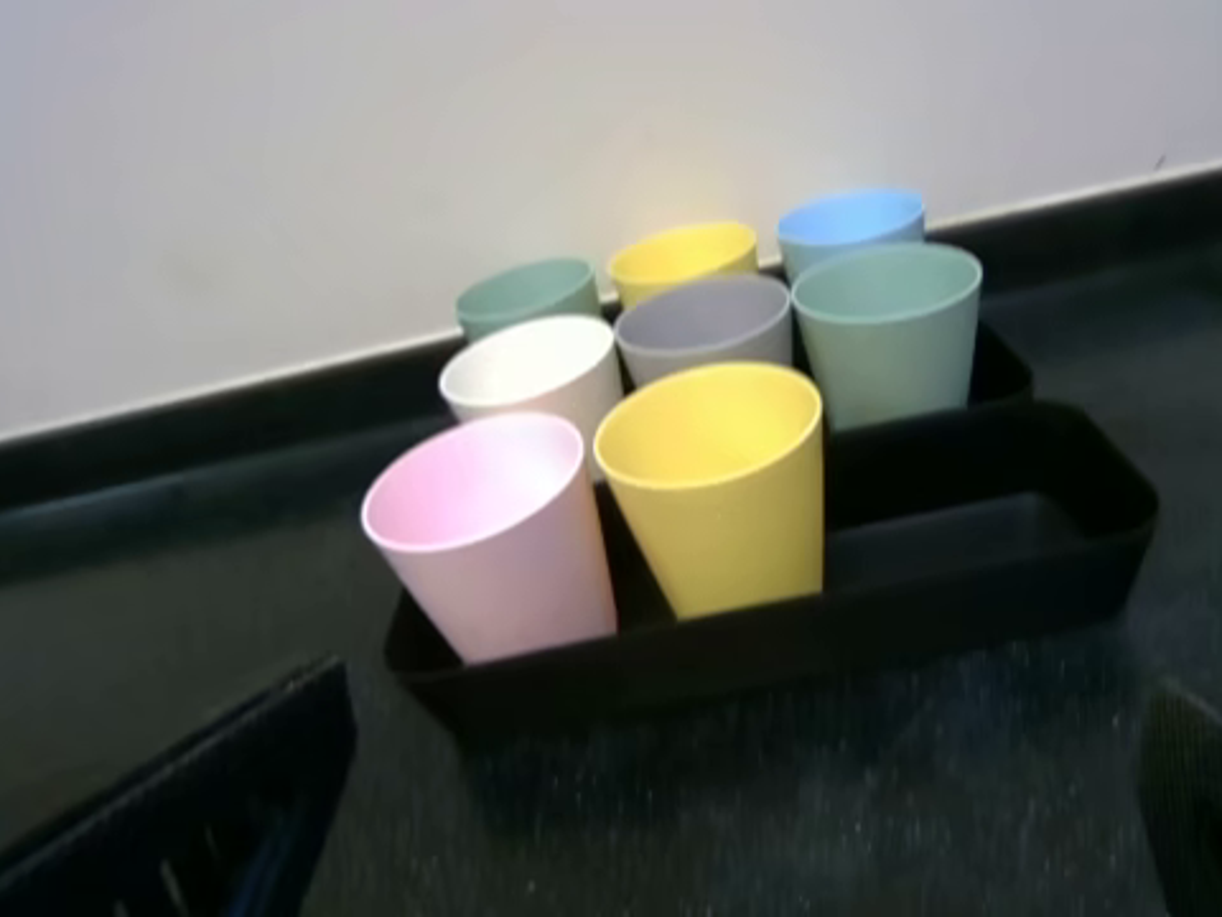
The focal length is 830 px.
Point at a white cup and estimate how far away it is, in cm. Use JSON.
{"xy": [551, 355], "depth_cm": 36.5}
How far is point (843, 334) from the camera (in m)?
0.337
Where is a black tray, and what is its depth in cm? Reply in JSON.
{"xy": [991, 508], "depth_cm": 33.9}
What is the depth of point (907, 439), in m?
0.323
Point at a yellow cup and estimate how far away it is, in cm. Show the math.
Pixel: (709, 457)
Endpoints: (696, 370), (744, 604)
Size in pixels = √((744 - 696)² + (604 - 370)²) = 239 px
True size ≈ 8.7 cm
Depth = focal length · true size / size in pixels = 830 · 8.7 / 239 = 30.2 cm
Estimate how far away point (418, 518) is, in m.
0.286
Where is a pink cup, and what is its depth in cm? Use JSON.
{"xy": [477, 508], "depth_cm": 30.3}
